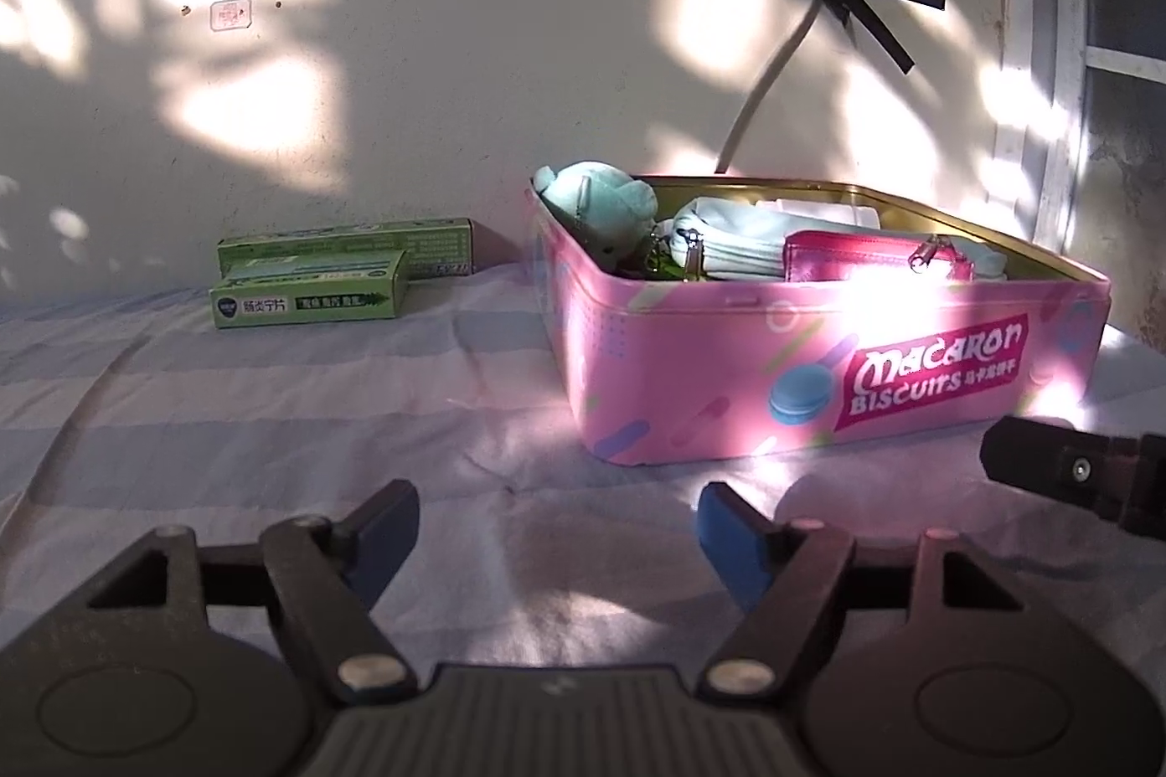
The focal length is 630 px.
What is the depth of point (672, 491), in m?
0.216
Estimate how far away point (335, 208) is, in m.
0.459
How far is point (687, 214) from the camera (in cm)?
36.0
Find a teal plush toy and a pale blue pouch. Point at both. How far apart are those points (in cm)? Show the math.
Teal plush toy: pixel (595, 202), depth ≈ 37.4 cm
Pale blue pouch: pixel (738, 240), depth ≈ 32.9 cm
Offset in the image plane ≈ 8.2 cm
Depth offset = 37.4 - 32.9 = 4.5 cm
Total distance = √(offset in the image plane² + depth offset²) = √(8.2² + 4.5²) = 9.4 cm
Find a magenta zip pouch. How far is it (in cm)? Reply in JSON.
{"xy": [863, 252], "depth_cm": 27.6}
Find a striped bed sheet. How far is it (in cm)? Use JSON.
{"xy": [151, 413], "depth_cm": 25.8}
